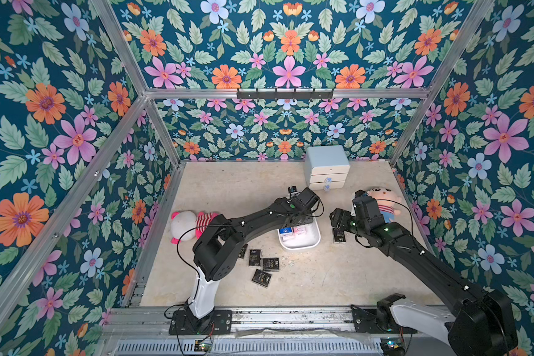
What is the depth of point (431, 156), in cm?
97.5
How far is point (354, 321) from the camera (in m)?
0.748
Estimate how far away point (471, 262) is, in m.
0.787
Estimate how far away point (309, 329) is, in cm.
74.0
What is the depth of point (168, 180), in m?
1.205
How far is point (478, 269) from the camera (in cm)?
76.2
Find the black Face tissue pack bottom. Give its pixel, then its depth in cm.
(260, 277), 82.5 cm
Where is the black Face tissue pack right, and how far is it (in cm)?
(272, 263), 85.6 cm
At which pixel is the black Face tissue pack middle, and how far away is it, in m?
(254, 260), 0.867 m
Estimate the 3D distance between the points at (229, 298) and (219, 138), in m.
0.736
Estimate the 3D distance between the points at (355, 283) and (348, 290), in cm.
3.8
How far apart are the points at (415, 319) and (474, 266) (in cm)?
39.7
